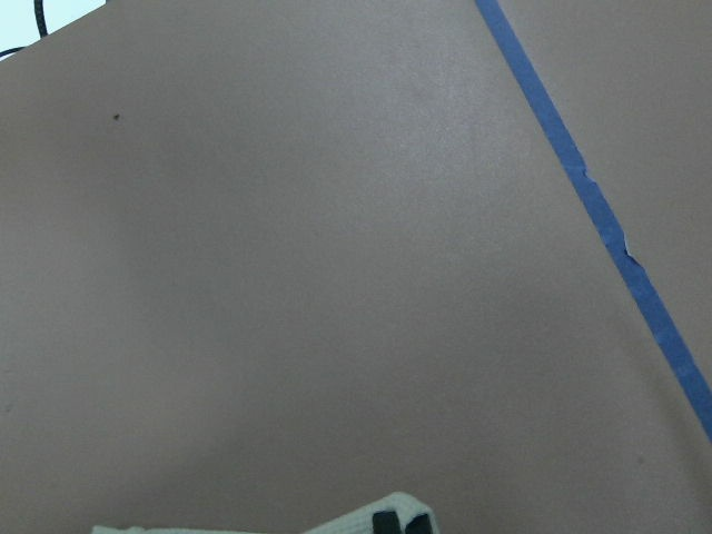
Between the point at (452, 332) and the point at (286, 97), the lens is nearest to the point at (452, 332).
The camera's distance to the point at (482, 241) comes out to 9.8 inches.
From the look of it, the point at (294, 501) is 9.6 inches from the camera.
The point at (591, 501) appears at a camera distance of 8.6 inches.
The point at (294, 501) and the point at (455, 72) sit about 9.0 inches from each other.
The depth of the point at (168, 453) is 10.2 inches.
From the look of it, the point at (455, 72) is 10.6 inches from the camera.
The real-world distance between the point at (591, 501) and the point at (286, 97) is approximately 9.8 inches.
